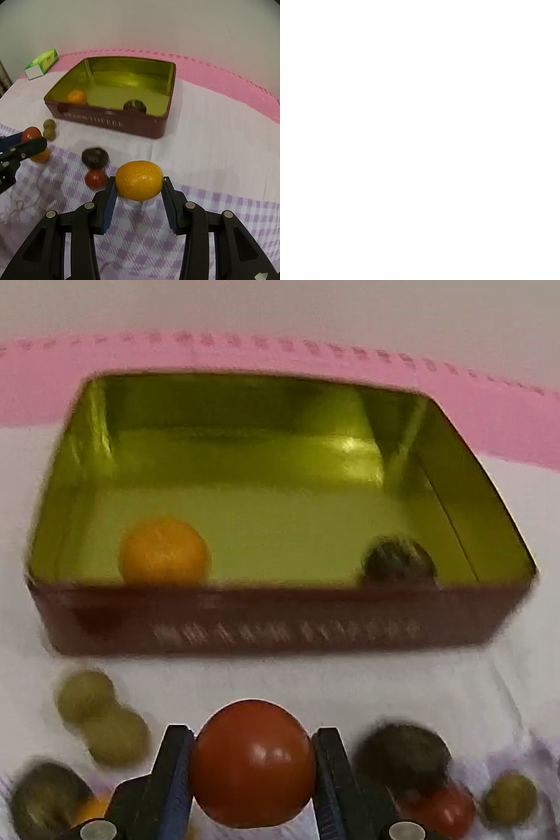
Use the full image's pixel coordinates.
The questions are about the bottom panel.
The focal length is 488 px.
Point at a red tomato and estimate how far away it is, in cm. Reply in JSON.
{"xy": [251, 762], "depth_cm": 10.2}
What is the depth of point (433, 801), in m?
0.172
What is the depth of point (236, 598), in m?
0.186
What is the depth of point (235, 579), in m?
0.248
